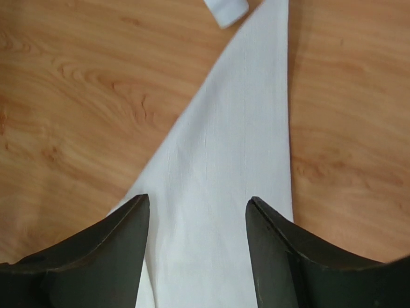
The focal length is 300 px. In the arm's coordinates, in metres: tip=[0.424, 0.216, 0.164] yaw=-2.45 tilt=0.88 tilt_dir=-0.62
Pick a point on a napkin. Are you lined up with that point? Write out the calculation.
Napkin: at (232, 161)
Spot straight below the gripper: (244, 179)
Gap right in the picture ≈ -0.012 m
Gap up in the picture ≈ 0.017 m
Picture right, in the arm's axes = (cos(yaw), sin(yaw)) = (cos(-2.45), sin(-2.45)) = (-0.770, -0.638)
Picture up, in the arm's axes = (-sin(yaw), cos(yaw)) = (0.638, -0.770)
Move = gap right * picture right + gap up * picture up = -0.012 * (-0.770, -0.638) + 0.017 * (0.638, -0.770) = (0.020, -0.005) m
New position = tip + move = (0.424, 0.216) + (0.020, -0.005) = (0.444, 0.211) m
Length of the move = sqrt(0.020^2 + (-0.005)^2) = 0.021 m
Lined up (within 0.02 m)? 0.021 >= 0.02, so no
